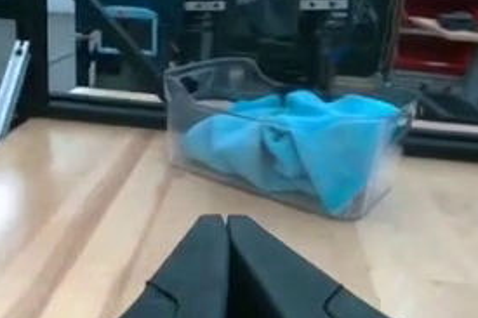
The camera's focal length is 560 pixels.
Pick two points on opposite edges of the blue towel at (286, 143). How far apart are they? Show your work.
Actual size: about 11.4 cm
Edges: (269, 194), (304, 92)
Size in pixels = sqrt((304 - 269)^2 + (194 - 92)^2) = 108 px
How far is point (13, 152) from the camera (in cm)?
65.8
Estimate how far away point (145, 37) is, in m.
2.499
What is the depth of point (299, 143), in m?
0.536
